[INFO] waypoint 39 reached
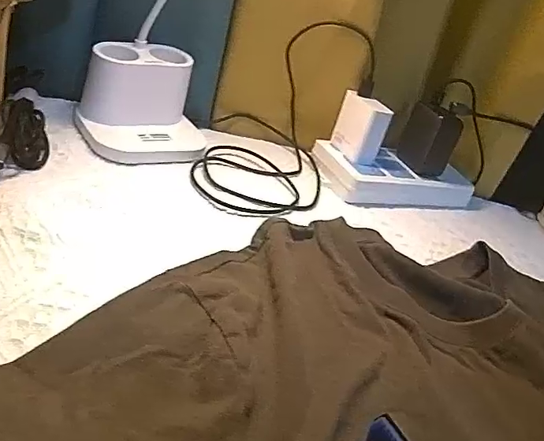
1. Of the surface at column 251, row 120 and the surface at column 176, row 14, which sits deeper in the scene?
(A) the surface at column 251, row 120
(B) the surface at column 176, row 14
(A)
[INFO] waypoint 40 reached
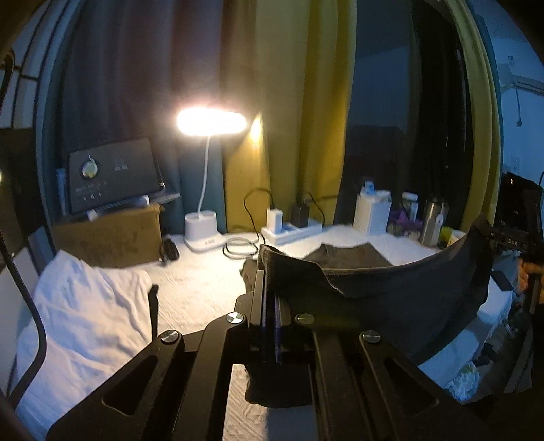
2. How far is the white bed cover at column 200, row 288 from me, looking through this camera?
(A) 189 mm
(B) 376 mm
(B)
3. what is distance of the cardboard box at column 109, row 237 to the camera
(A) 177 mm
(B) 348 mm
(B)
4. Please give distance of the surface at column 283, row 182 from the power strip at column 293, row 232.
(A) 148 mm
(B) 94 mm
(A)
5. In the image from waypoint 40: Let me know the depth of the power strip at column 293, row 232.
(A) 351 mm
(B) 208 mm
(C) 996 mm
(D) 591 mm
(D)
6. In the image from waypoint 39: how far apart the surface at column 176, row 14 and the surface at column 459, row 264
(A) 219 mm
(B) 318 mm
(B)
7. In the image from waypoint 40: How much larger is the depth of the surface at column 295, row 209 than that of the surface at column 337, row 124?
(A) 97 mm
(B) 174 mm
(A)
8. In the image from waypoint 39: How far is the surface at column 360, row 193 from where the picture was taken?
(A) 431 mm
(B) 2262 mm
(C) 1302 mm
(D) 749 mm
(A)
